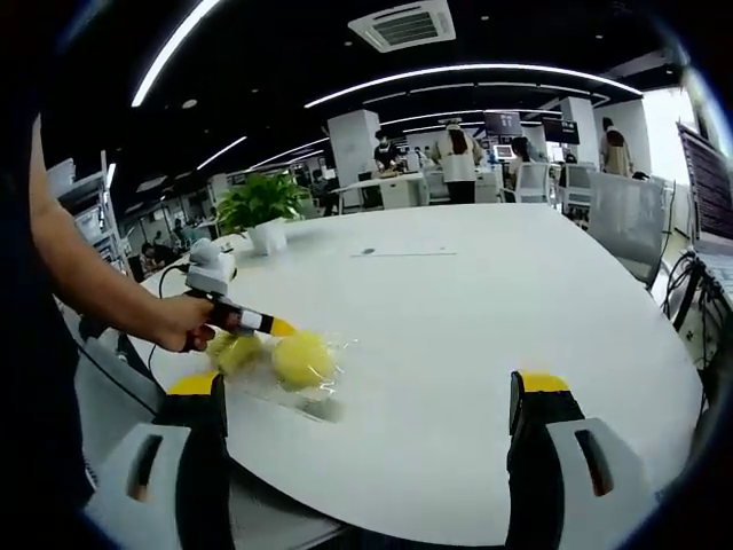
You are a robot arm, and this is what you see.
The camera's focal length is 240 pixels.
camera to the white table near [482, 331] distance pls 31 cm
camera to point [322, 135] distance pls 546 cm
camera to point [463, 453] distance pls 17 cm
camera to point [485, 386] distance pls 23 cm
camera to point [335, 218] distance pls 127 cm
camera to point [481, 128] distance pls 536 cm
